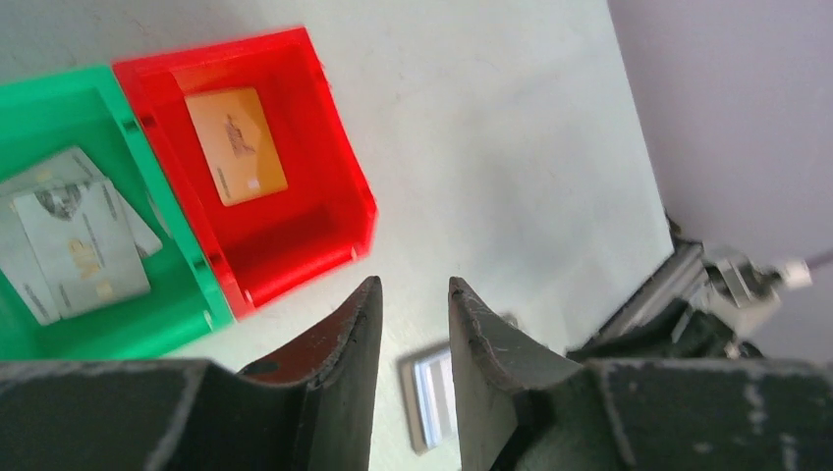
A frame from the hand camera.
Is the tan-orange credit card @ <227, 112> out of reach for the gripper fingertips if they can only go 60cm in a straight line? Return a boolean.

false

Which way, left or right, should the green plastic bin @ <65, 110> be dragged across the image to reach the tan-orange credit card @ <227, 112>?

right

To end up at the tan-orange credit card @ <227, 112>, should the thin card @ <74, 220> be nudged left or right?

right

The green plastic bin @ <65, 110> is the goal: which vertical direction on screen gets the thin card @ <74, 220> there?

up

